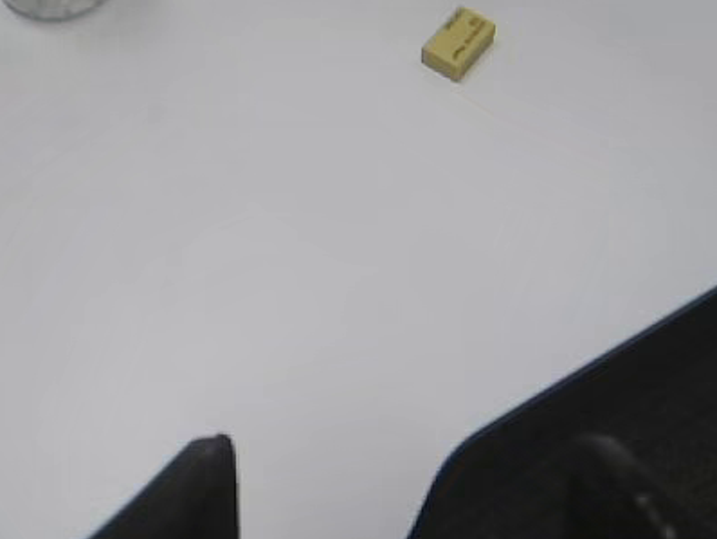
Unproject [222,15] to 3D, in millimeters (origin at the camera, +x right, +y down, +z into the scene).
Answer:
(-64, -120, 419)

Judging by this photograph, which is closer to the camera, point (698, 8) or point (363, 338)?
point (363, 338)

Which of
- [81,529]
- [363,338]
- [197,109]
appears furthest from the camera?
[197,109]

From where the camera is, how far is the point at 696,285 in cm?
35.8

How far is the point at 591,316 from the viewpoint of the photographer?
0.351 metres

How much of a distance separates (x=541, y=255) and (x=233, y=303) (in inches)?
5.00

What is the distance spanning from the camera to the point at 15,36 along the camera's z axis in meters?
0.411

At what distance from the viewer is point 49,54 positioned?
40.7 centimetres

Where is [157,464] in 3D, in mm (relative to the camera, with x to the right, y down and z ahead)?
(-72, 70, 323)

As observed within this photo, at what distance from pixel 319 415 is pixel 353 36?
0.184 metres

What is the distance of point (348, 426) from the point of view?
33.0cm

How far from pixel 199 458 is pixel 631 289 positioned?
281mm

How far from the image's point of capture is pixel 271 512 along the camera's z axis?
31.6 cm

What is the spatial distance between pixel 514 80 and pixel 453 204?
7.4 centimetres

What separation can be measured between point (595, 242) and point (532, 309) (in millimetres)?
42

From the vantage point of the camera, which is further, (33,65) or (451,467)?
(33,65)

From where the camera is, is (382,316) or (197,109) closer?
(382,316)

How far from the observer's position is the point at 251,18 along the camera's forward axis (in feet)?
1.375

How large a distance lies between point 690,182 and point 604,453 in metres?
0.299

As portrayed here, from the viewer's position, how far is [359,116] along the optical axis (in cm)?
39.4

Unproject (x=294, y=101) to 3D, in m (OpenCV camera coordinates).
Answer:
(-0.029, -0.075, 0.397)

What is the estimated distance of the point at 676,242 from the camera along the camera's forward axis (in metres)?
0.367

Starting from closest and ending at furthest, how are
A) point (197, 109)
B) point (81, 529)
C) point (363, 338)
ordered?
point (81, 529)
point (363, 338)
point (197, 109)
